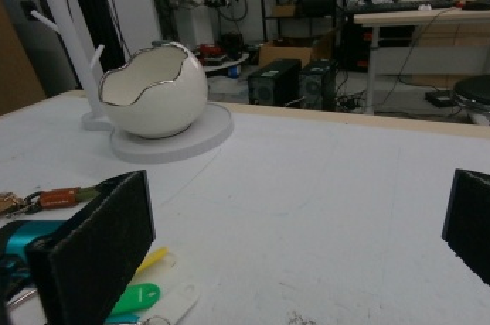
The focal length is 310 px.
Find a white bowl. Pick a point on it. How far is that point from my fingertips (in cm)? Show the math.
Where the fingertips would meet: at (288, 187), depth ≈ 11.2 cm
White bowl: at (153, 92), depth ≈ 33.5 cm
Forward = object depth - fingertip depth = 33.5 - 11.2 = 22.3 cm
Right of the fingertips ≈ -13.0 cm
Down from the fingertips ≈ -9.0 cm
Straight-line distance = √(forward² + right² + down²) = √(22.3² + (-13.0)² + (-9.0)²) = 27.3 cm
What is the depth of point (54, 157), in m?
0.41
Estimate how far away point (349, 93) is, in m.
2.18
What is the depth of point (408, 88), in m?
2.25
